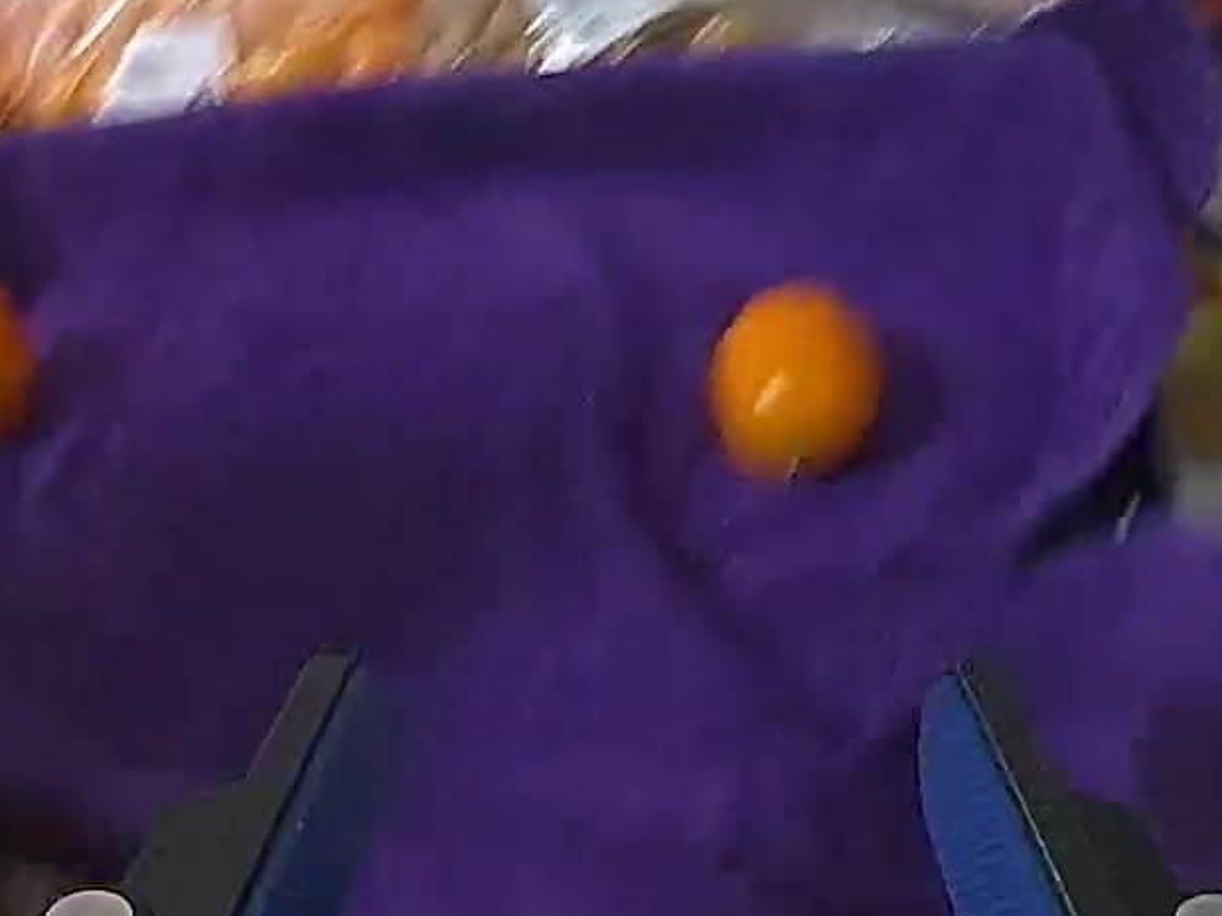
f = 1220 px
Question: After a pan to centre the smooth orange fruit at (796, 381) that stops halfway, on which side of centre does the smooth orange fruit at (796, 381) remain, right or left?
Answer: right

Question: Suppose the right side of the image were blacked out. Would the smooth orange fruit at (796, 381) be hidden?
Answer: yes

